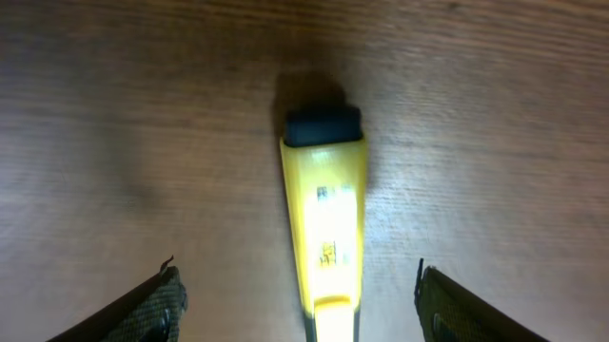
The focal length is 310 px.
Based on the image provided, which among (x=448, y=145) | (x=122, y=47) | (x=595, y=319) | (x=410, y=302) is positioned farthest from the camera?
(x=595, y=319)

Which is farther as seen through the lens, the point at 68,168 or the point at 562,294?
the point at 562,294

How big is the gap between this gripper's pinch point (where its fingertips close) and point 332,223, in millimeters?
21

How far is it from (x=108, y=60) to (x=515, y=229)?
0.162 metres

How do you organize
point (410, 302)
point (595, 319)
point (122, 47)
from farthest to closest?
point (595, 319), point (410, 302), point (122, 47)

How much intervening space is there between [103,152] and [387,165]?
94 millimetres

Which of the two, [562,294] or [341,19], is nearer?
[341,19]

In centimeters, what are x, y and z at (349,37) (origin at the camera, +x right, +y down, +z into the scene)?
(1.4, -3.8, 8.8)

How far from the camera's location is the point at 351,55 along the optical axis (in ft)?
0.296

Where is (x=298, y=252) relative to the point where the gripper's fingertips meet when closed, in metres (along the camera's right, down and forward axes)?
(-0.001, -0.006, 0.013)

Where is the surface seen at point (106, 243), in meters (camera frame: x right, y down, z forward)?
(-0.073, 0.028, 0.114)

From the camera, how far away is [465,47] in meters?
0.092

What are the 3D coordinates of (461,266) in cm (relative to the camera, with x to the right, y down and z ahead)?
(7.3, 4.4, 13.9)

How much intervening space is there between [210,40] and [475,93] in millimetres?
84

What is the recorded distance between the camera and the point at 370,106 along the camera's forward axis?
9.8 centimetres

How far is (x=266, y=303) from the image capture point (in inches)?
5.44

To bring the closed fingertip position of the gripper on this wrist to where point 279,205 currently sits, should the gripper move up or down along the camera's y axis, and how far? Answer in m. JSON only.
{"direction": "up", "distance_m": 0.022}

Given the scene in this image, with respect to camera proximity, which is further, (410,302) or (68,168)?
(410,302)

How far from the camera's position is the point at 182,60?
8.6 centimetres

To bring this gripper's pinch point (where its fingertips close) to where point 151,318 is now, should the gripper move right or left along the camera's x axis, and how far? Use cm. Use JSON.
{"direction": "left", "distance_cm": 3.7}

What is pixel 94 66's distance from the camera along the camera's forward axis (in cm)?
8.5

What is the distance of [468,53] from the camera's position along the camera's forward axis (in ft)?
0.306

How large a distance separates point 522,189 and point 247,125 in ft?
0.358

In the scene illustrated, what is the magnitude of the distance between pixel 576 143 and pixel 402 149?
0.067m

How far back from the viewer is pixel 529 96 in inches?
4.01

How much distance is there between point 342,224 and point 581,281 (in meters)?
0.143

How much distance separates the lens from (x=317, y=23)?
3.35 inches
